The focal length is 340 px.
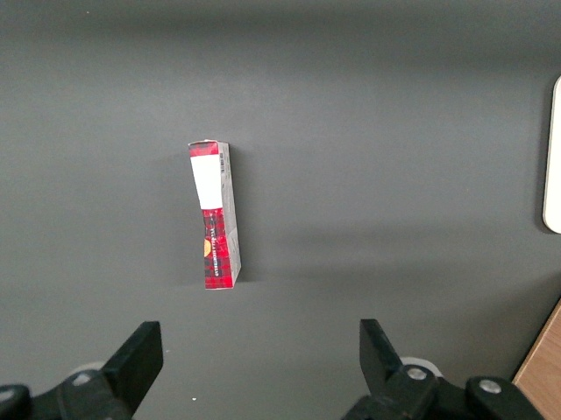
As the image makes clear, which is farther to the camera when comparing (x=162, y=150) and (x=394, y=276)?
(x=394, y=276)

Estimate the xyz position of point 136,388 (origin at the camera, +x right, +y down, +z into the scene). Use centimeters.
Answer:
(-5.1, 6.0, 11.7)

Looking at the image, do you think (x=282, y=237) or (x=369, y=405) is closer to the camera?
(x=369, y=405)

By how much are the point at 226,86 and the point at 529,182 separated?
0.487 metres

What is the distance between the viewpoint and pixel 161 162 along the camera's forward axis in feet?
1.696

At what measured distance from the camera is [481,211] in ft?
1.752

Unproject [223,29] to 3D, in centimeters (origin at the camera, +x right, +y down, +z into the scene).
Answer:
(-8.5, -26.5, 48.2)

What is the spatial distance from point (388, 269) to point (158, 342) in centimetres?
47.3

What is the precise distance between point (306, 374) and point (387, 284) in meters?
0.212

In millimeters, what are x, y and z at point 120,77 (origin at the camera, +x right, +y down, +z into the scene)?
(-237, -200, 493)

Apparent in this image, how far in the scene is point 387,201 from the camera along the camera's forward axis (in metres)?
0.529

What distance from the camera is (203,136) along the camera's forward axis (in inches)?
20.69

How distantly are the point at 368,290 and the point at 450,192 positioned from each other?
20.2 cm

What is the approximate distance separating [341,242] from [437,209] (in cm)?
16.0

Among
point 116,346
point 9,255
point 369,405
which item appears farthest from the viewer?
point 116,346

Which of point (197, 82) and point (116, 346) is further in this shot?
point (116, 346)

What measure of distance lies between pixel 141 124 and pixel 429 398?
0.520 m

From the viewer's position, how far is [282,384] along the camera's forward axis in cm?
59.5

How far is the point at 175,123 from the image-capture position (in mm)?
506

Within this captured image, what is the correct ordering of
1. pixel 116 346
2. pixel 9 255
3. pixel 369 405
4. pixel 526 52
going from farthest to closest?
pixel 116 346, pixel 9 255, pixel 526 52, pixel 369 405

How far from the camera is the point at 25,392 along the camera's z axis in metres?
0.094

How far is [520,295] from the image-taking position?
22.13 inches

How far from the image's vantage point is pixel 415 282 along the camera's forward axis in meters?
0.557
